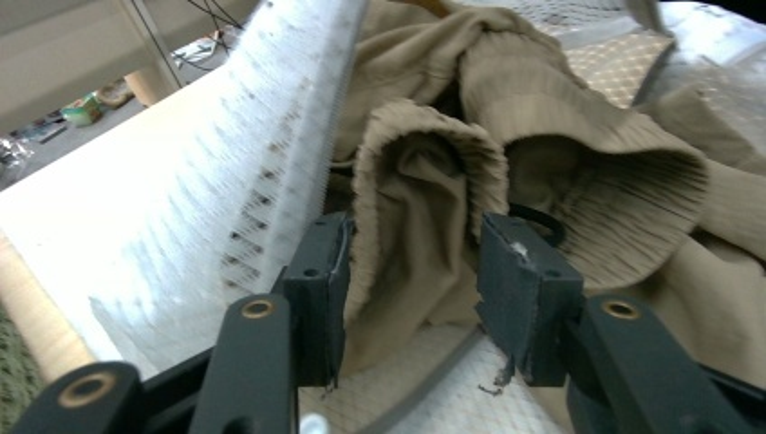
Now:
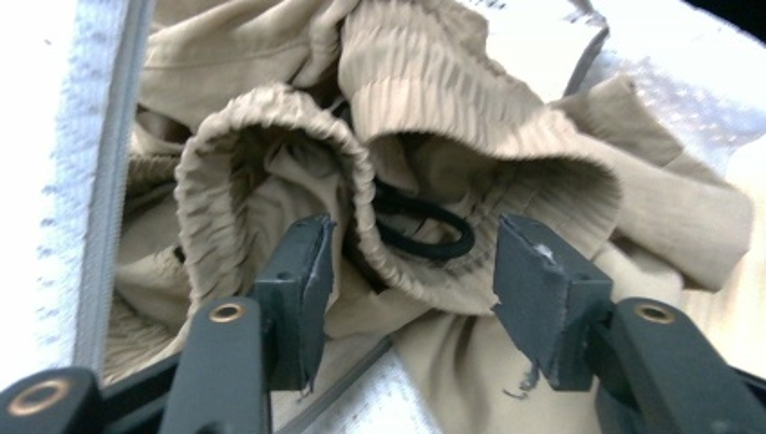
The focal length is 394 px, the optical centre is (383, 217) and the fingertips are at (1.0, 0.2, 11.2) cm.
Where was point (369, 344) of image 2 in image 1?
[462, 333]
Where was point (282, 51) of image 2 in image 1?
[402, 79]
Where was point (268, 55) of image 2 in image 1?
[391, 83]
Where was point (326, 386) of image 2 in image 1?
[426, 373]
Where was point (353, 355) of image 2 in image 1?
[448, 343]
